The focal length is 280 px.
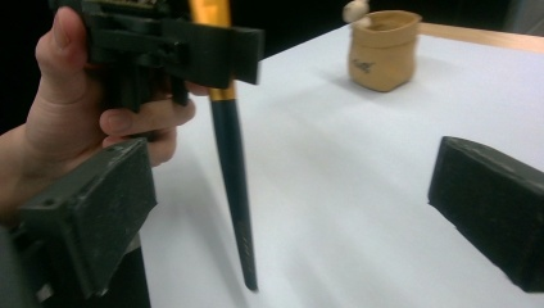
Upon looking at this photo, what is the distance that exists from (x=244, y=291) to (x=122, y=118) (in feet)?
0.463

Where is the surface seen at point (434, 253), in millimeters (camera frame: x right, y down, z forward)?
(109, 67, 185)

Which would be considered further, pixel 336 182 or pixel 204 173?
pixel 204 173

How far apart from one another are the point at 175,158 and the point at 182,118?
15.6 centimetres

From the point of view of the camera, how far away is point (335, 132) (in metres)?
0.310

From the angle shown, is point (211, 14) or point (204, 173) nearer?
point (211, 14)

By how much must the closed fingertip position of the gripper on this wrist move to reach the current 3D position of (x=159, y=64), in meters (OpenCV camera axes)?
(-0.059, -0.047, 0.013)

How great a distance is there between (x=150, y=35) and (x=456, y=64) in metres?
0.392

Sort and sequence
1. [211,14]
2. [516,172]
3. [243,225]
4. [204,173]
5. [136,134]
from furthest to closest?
[204,173] > [136,134] > [243,225] > [211,14] > [516,172]

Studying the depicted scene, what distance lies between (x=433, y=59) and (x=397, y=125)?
0.171 m

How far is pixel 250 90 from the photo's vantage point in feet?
1.448

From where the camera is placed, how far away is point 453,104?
0.303 metres

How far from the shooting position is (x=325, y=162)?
0.910ft

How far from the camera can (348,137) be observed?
29.9cm

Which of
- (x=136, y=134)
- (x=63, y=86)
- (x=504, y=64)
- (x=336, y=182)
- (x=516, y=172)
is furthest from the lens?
(x=504, y=64)

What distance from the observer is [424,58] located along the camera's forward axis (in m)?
0.402

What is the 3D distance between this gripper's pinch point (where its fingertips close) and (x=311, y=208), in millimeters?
133

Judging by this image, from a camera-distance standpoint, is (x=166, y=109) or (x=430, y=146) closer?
(x=166, y=109)

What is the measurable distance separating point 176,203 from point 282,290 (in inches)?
5.69

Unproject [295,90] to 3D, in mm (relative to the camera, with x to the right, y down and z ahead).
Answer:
(36, -93, 409)

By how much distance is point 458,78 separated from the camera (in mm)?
340

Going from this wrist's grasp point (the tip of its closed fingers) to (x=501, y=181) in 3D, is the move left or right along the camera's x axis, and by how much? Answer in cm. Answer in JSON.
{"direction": "right", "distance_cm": 4.6}

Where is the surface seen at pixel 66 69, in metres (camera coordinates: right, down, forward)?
(-0.113, -0.046, 0.152)

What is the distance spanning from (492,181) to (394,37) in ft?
0.944

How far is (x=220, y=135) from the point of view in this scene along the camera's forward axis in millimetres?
125

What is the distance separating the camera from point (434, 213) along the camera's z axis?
20.7cm

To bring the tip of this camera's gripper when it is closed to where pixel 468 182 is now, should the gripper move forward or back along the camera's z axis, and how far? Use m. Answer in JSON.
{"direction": "back", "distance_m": 0.037}
